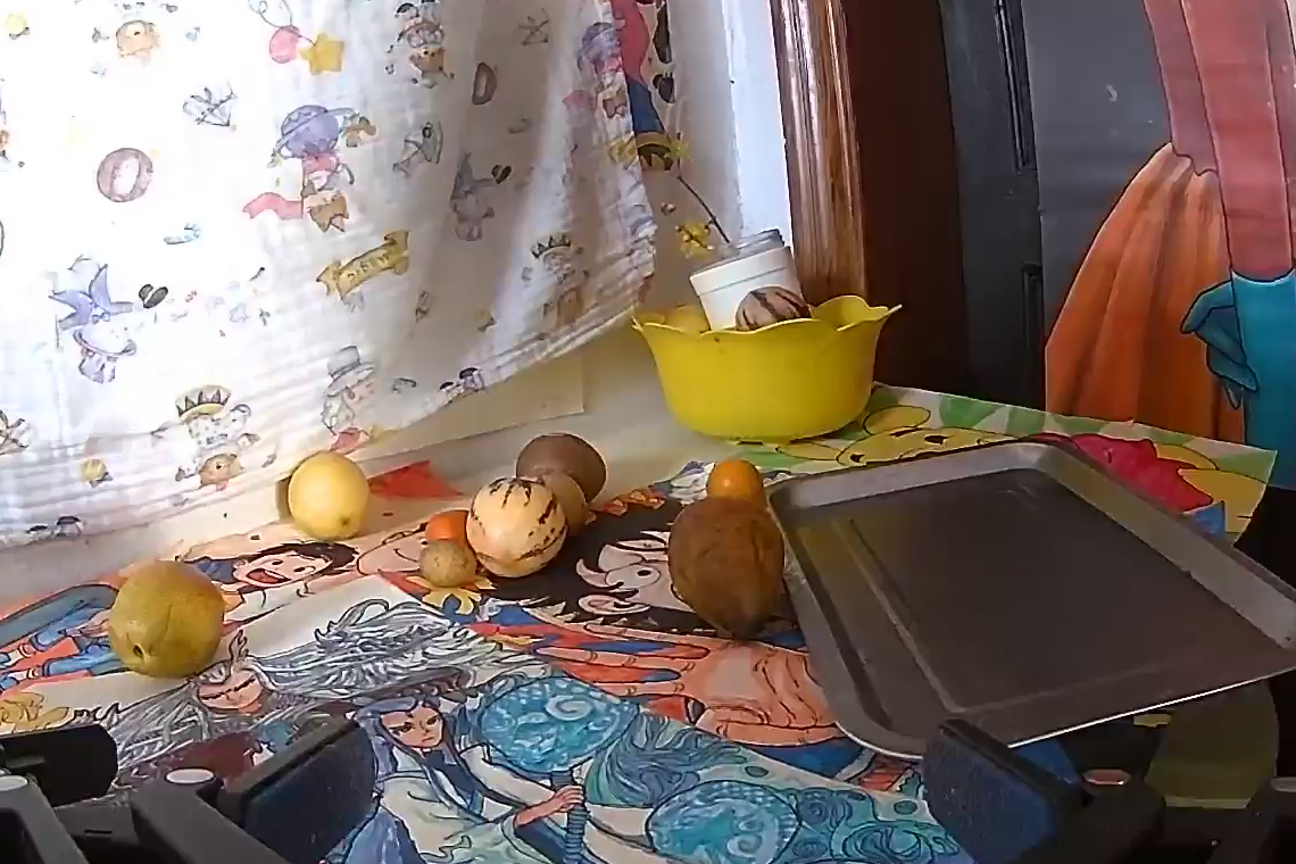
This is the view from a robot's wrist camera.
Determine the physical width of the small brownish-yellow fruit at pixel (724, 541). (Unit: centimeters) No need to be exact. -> Approximately 5cm.
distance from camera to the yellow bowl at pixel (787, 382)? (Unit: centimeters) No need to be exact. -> Approximately 62cm.
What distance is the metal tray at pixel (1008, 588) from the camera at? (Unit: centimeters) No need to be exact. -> Approximately 37cm.
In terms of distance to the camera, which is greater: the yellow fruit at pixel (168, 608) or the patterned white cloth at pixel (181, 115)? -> The patterned white cloth.
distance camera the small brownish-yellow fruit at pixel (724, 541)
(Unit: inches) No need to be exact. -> Approximately 14in.
